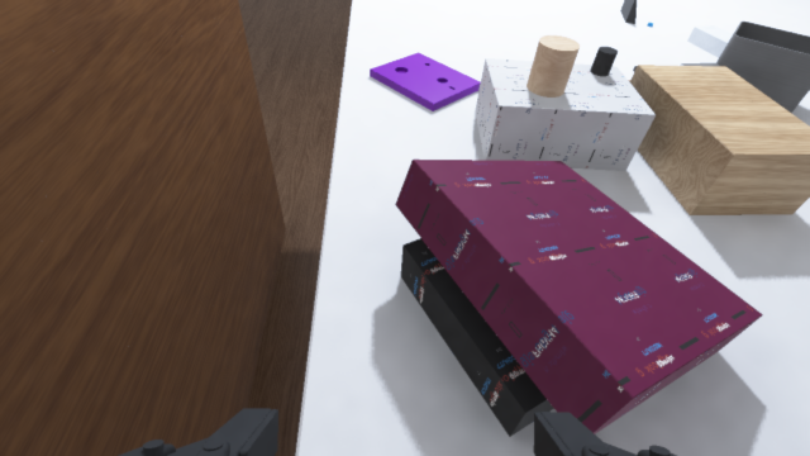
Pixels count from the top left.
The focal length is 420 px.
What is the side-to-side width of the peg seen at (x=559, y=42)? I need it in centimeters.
3.6
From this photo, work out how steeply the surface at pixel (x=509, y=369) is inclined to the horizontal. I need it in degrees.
0
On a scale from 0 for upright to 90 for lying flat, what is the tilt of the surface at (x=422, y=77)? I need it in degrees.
90
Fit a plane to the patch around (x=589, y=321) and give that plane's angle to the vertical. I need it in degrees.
73
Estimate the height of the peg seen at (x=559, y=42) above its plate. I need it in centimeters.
4.4
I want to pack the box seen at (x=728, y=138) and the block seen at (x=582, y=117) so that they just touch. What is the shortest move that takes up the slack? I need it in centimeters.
2.1
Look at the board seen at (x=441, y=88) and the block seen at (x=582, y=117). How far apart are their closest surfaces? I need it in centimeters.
3.0
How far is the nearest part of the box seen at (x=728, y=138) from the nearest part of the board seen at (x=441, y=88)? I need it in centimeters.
16.2
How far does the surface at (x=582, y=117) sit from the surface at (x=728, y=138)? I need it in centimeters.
11.6
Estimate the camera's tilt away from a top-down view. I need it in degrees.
45
